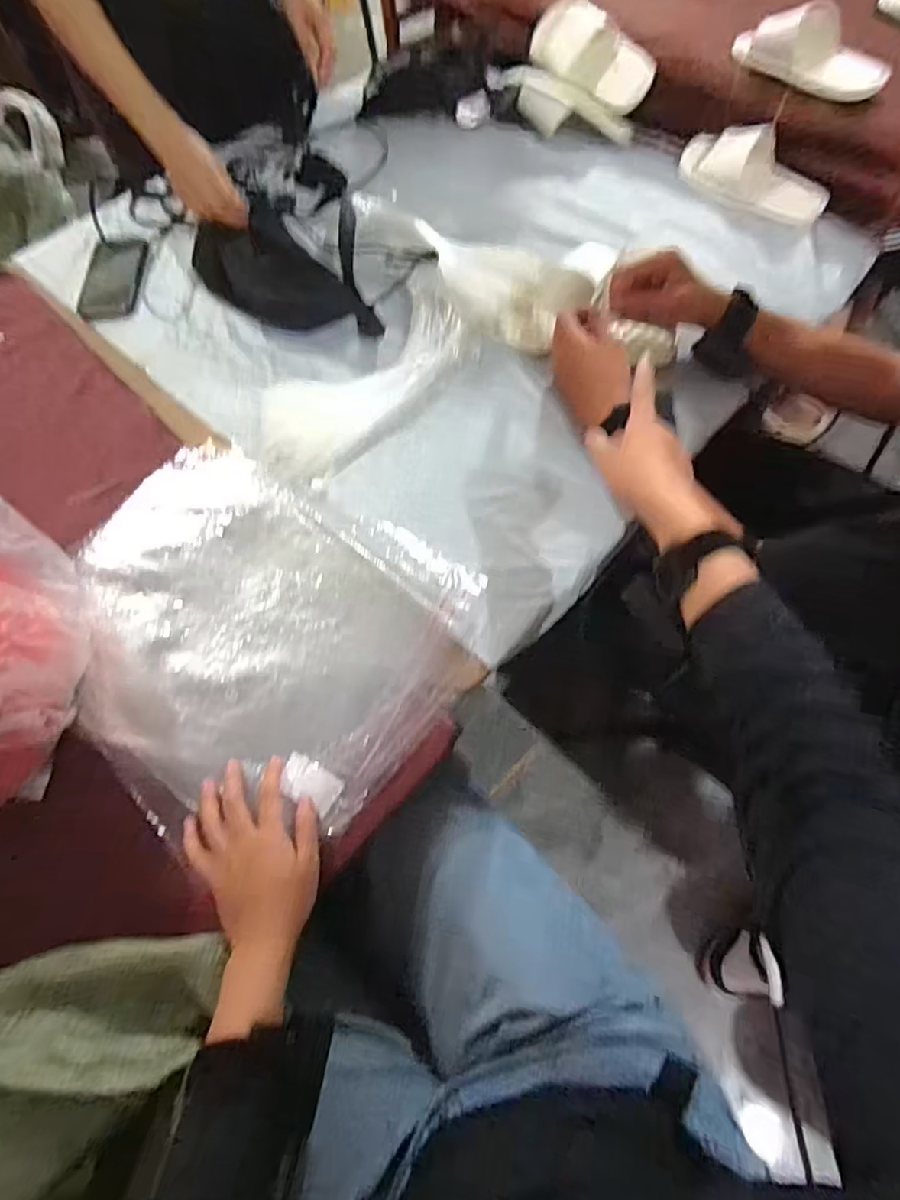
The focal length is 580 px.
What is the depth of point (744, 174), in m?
0.847
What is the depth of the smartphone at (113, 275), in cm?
86.3
